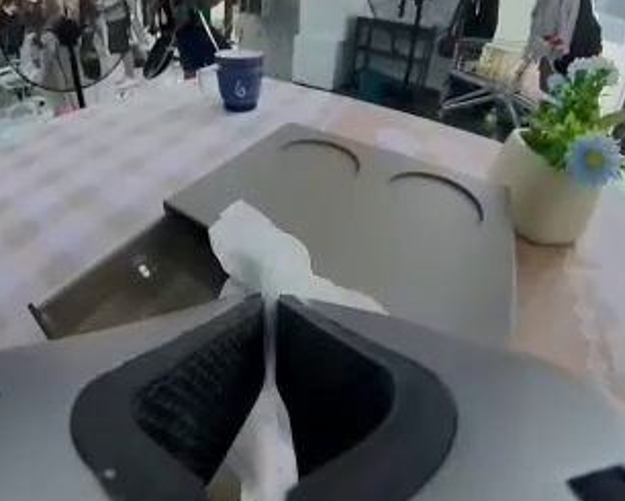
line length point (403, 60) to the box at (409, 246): 117 inches
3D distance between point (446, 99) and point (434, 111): 9 inches
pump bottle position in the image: pump bottle not visible
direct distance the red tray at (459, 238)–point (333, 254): not in the image
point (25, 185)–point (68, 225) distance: 5 inches
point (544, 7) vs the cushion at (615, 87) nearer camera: cushion not found
